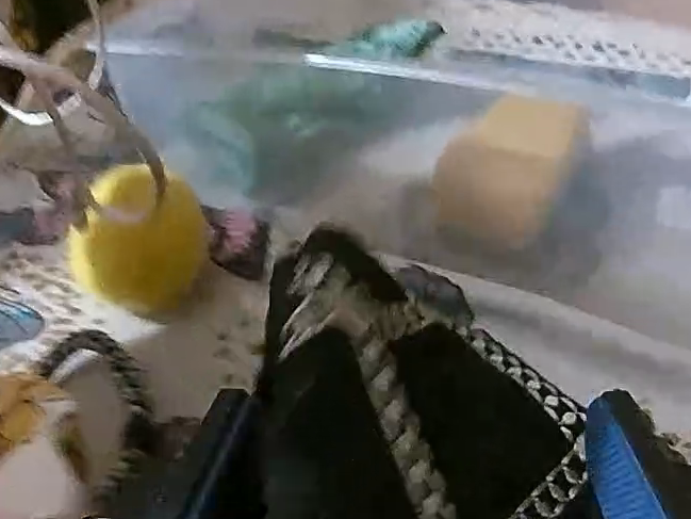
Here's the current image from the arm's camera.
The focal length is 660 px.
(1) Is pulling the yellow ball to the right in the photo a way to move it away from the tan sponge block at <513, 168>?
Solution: no
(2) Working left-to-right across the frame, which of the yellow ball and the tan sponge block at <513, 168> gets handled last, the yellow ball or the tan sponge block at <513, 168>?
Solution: the tan sponge block
